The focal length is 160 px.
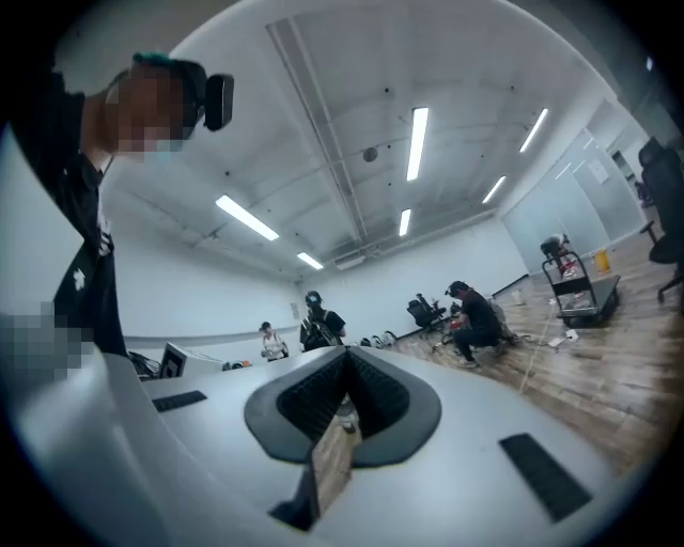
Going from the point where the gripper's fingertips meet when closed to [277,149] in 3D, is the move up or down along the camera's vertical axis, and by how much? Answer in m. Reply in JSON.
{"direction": "up", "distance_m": 1.692}

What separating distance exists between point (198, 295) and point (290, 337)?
2701 mm

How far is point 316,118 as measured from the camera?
1.644 meters

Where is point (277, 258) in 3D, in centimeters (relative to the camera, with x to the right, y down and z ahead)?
(-194.2, -24.9, 441.8)

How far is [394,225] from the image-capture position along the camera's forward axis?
4.981m

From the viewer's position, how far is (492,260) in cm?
436.7

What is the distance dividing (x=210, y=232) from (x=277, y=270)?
2.281 meters

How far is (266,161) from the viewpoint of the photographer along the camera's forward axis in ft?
6.431

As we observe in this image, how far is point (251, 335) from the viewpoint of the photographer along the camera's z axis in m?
3.120

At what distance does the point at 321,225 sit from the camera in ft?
12.743

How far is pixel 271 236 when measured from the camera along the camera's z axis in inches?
104.37

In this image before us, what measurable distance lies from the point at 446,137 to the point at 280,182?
11.204ft

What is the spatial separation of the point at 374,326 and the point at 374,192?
3838mm

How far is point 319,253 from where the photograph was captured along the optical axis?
5.095 metres

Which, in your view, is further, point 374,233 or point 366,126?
point 374,233

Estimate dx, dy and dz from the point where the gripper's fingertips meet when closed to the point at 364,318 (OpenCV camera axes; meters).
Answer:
(0.648, 1.613, 4.845)

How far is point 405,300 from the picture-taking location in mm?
4785

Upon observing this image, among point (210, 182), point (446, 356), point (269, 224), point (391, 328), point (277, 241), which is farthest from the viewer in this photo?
point (391, 328)

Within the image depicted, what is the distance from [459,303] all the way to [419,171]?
4026mm

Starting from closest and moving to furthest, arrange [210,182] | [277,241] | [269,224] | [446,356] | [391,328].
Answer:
[210,182] → [446,356] → [269,224] → [277,241] → [391,328]

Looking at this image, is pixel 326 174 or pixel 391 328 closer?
pixel 326 174

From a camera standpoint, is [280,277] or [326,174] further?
[280,277]

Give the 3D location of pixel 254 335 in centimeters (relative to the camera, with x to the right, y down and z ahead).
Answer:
(-203.6, 157.4, 320.0)

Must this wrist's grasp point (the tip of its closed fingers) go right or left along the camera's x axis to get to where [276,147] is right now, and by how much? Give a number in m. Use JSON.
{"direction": "left", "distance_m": 0.942}

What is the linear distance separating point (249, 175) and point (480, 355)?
166.54 inches

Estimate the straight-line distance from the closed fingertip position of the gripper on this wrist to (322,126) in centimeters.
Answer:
260.5

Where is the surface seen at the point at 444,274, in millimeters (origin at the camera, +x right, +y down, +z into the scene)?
(3188, 239, 4691)
